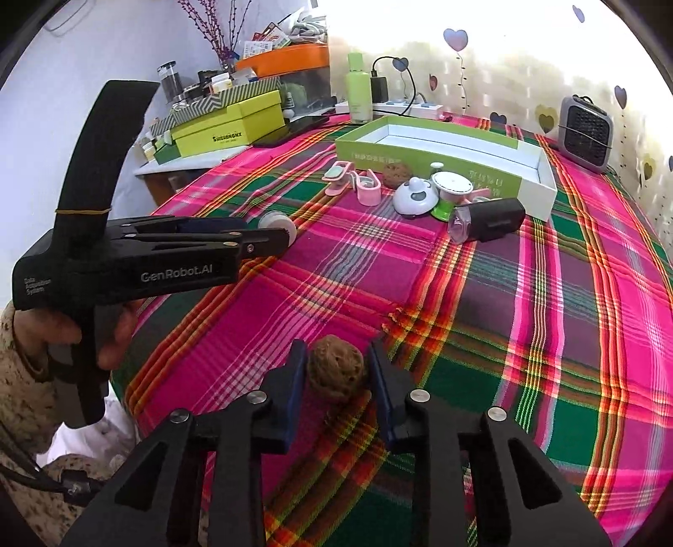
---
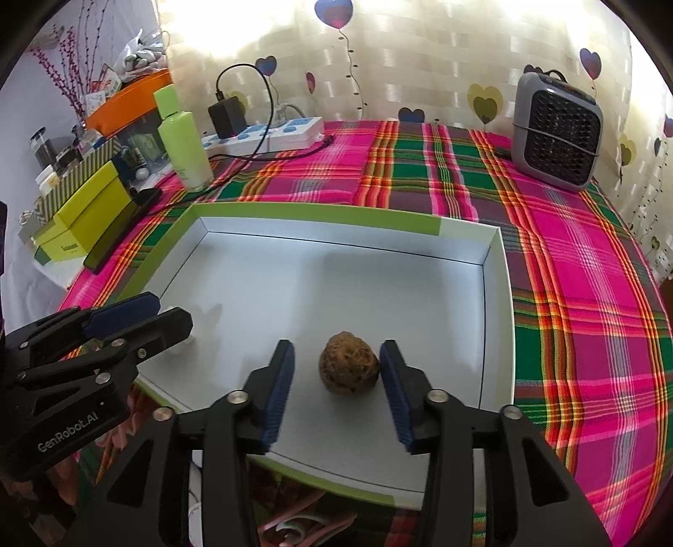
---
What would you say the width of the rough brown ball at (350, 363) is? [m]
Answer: 0.027 meters
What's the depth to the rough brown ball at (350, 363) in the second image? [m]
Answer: 0.107 meters
